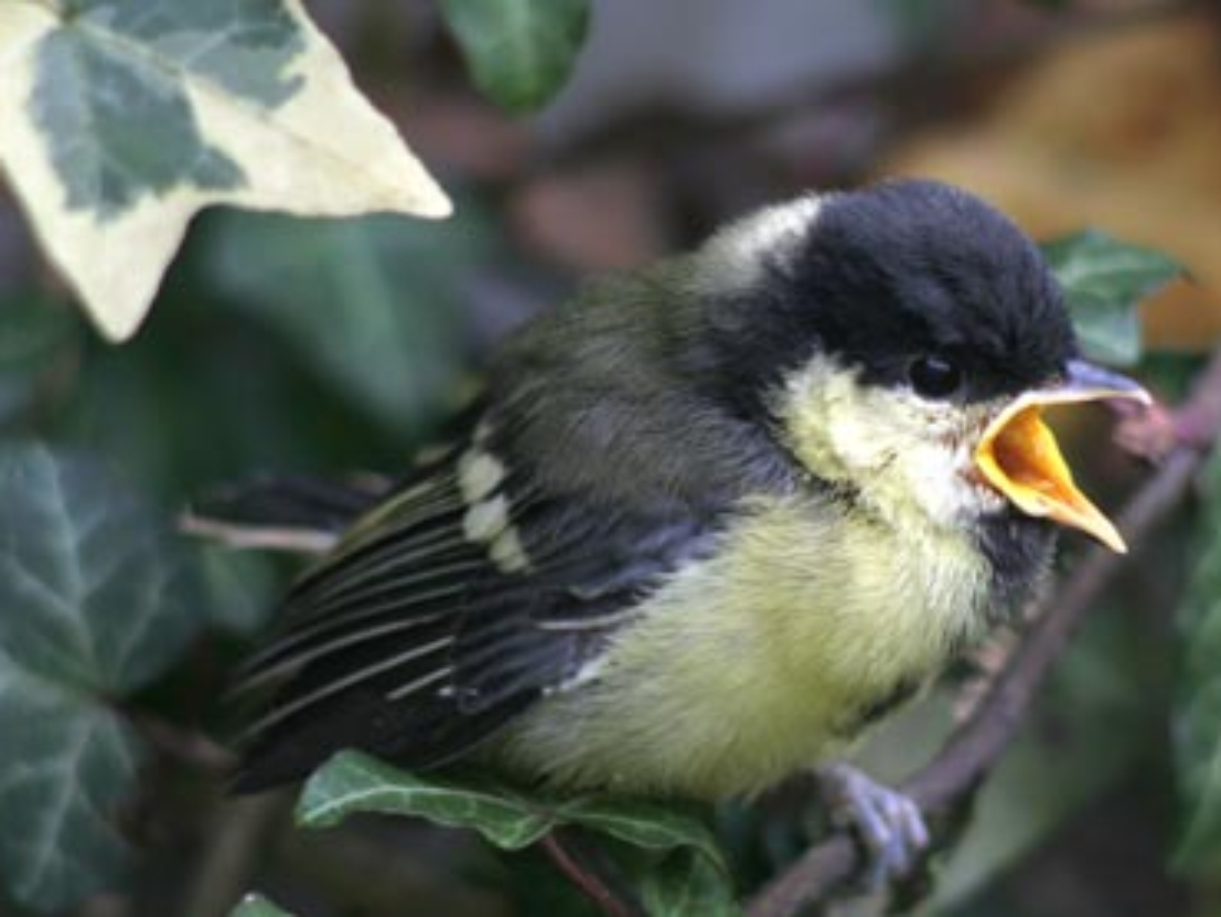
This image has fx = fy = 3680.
Which is further off, the spot at x=713, y=610 or the spot at x=372, y=28? Reply in plain English.
Answer: The spot at x=372, y=28 is the farther one.
Can you estimate how far the spot at x=372, y=28 is from the bird at x=706, y=518? I need it in cm. Reply in plain English.
Answer: approx 11.5 cm
Need depth of the bird at x=706, y=518 from the camera. I need it in cm. Reply in plain English.
Answer: About 30.3 cm.
